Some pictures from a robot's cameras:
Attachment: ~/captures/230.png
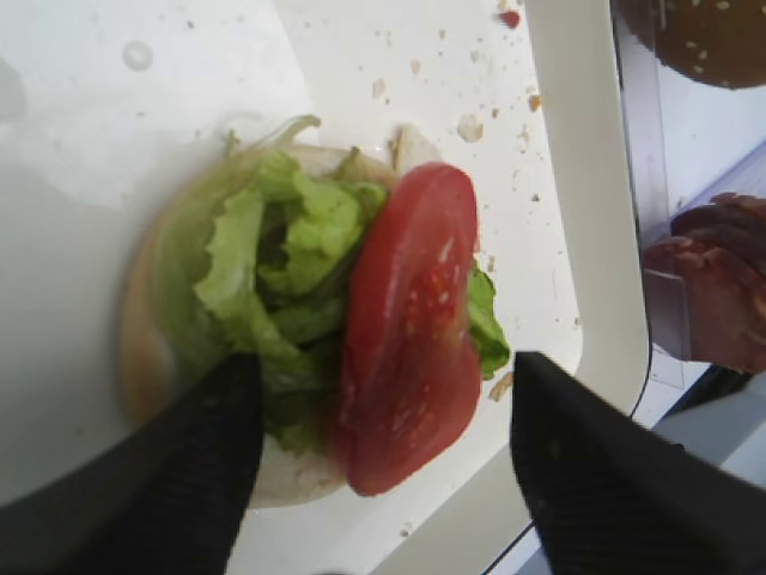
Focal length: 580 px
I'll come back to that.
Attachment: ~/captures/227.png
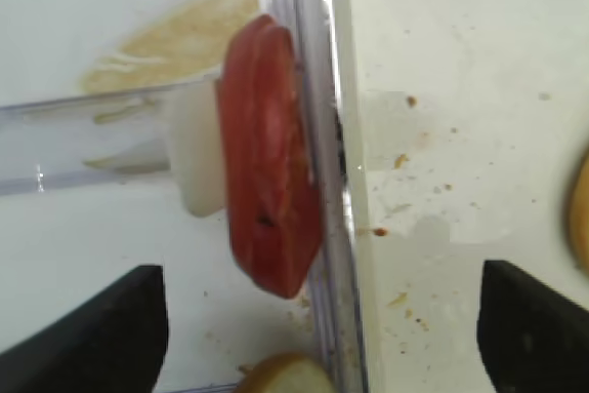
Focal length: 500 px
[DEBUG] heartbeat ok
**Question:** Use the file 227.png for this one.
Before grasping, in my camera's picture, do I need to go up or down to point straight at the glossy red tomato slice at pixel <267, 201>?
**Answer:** up

